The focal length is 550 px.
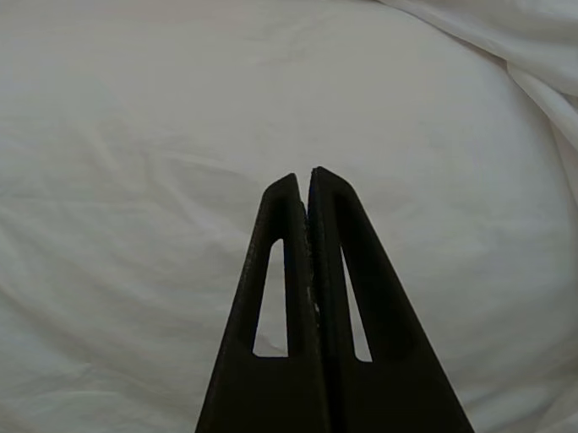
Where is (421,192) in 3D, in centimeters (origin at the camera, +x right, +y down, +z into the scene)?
(9.5, -1.8, 40.3)

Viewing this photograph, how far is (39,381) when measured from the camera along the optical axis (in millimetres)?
453

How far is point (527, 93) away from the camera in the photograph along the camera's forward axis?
15.77 inches

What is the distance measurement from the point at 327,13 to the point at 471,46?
0.134 meters

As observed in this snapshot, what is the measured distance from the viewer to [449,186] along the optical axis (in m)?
0.403

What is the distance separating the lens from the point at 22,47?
0.460m

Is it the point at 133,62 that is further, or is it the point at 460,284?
the point at 133,62

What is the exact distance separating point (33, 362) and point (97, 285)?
0.318 feet

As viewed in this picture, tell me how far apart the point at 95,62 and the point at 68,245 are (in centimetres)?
15.7

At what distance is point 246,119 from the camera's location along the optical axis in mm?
424

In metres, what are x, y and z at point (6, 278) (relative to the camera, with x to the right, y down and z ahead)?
(-0.224, 0.049, 0.421)

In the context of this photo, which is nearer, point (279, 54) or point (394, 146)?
point (394, 146)

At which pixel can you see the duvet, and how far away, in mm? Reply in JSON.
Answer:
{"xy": [95, 199], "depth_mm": 415}

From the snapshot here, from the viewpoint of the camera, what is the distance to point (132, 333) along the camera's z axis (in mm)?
429

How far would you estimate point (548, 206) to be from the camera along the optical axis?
15.59 inches

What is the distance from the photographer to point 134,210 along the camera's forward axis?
414mm

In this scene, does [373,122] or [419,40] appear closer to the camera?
[373,122]

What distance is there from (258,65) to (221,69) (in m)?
0.030
